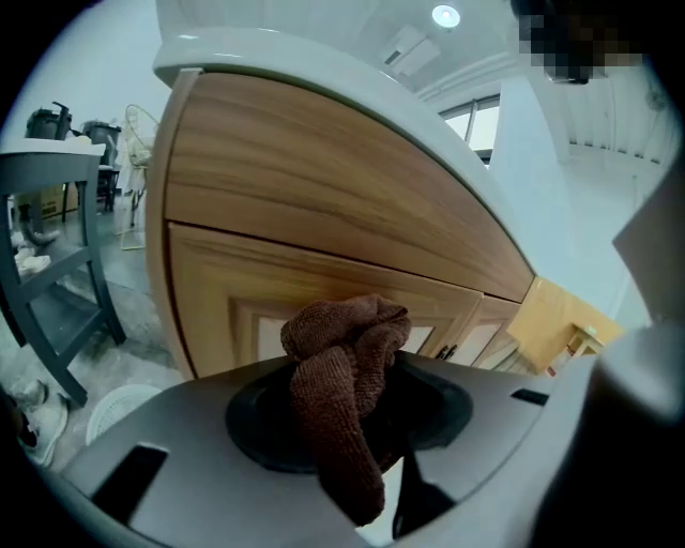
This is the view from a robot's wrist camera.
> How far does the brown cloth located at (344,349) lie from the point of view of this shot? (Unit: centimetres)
7.6
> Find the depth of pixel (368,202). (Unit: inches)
2.7
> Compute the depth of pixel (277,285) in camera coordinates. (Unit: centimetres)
7.8
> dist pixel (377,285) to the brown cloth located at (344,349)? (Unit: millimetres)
41
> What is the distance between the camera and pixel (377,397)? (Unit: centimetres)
6.7
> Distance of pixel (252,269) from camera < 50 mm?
No
